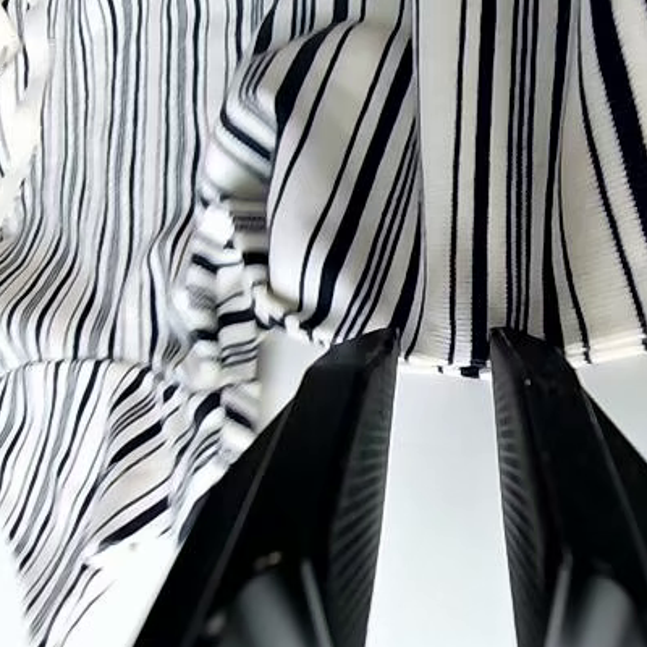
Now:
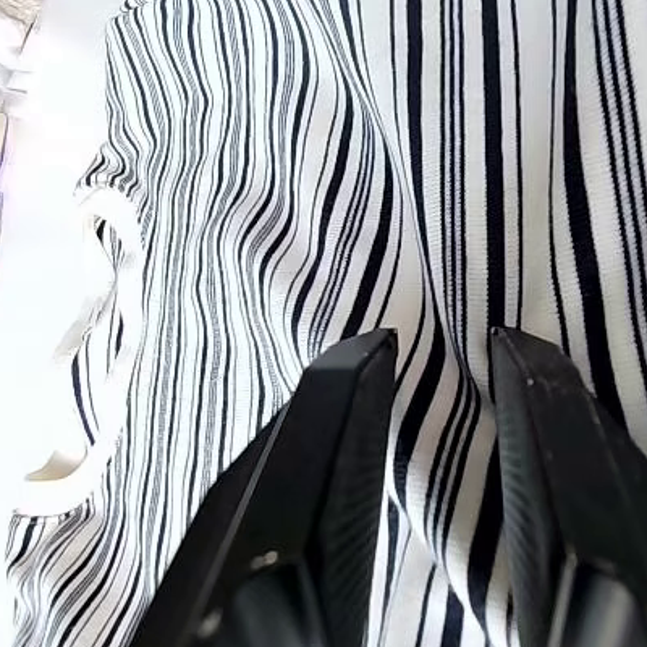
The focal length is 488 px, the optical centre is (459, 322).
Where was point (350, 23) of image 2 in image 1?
out of view
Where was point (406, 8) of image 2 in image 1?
out of view
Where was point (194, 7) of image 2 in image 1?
out of view
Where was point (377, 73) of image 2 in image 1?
out of view
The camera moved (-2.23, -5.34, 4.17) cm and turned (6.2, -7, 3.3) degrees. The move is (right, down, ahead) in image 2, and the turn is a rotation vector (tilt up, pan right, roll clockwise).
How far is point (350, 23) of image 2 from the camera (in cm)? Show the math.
Same point in image 1: out of view, so can't triangulate
Estimated depth ≈ 12.8 cm
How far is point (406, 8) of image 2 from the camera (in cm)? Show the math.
Same point in image 1: out of view, so can't triangulate
Estimated depth ≈ 11.6 cm
